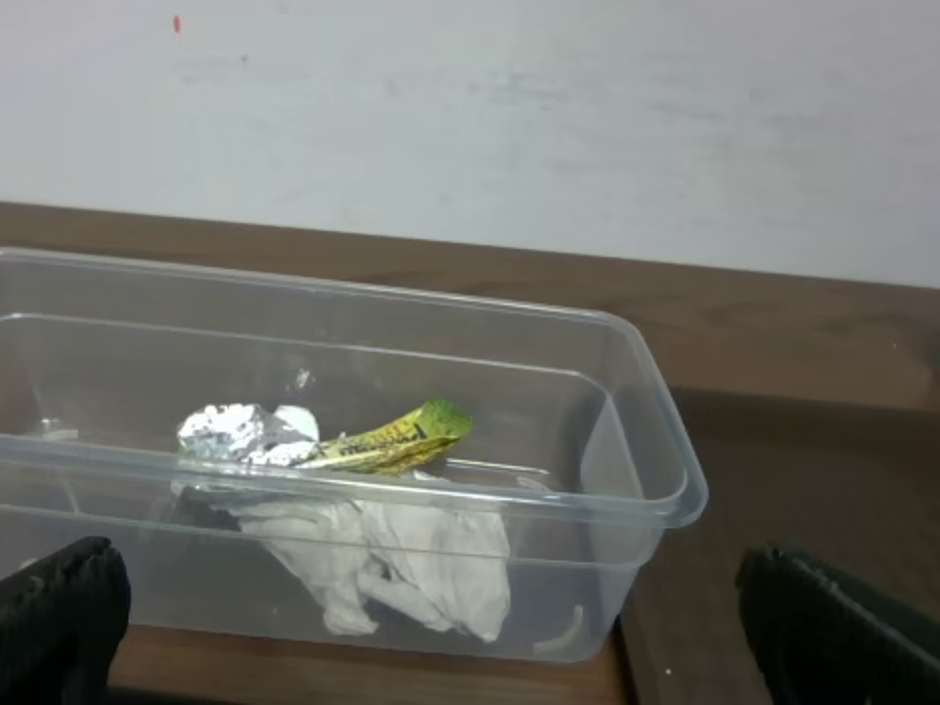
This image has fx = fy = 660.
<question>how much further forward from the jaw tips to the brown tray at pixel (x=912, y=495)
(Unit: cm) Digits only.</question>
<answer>22.3</answer>
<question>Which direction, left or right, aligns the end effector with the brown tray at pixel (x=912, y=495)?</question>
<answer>right</answer>
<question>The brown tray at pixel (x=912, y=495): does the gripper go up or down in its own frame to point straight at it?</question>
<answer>down</answer>
